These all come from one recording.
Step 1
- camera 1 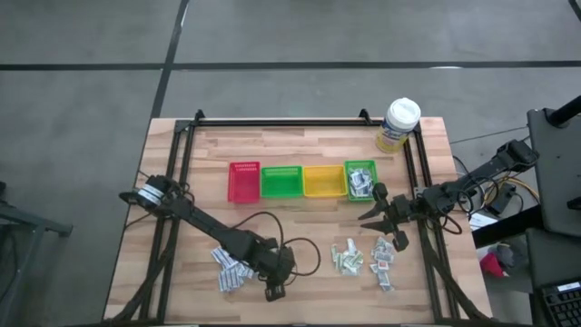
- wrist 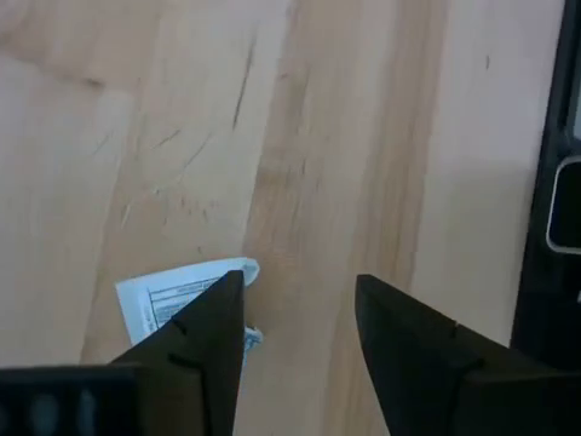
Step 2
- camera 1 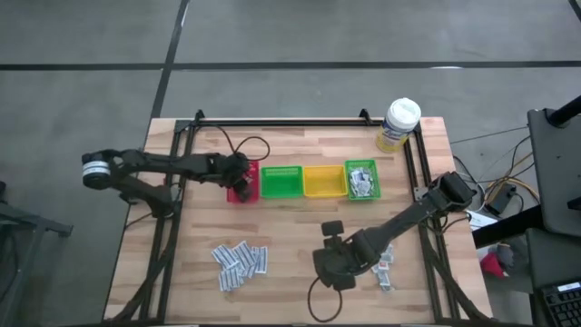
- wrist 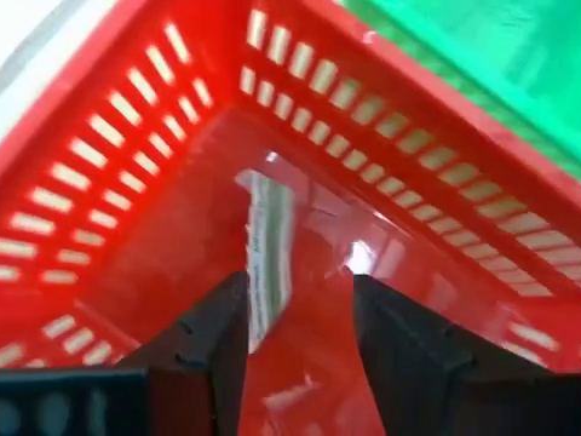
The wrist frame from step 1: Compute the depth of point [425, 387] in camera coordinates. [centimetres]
7.0
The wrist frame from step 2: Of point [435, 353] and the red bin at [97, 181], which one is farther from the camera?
red bin at [97, 181]
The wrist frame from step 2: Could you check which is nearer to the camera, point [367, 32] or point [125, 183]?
point [367, 32]
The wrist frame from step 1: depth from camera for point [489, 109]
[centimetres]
18.5
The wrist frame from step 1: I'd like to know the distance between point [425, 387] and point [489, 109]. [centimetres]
15.5
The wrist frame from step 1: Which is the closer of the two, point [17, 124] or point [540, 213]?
point [17, 124]
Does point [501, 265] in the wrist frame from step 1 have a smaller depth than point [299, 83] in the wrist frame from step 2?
No
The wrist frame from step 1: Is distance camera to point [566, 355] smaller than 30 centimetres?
Yes
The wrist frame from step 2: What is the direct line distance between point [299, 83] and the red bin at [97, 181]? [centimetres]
6.4
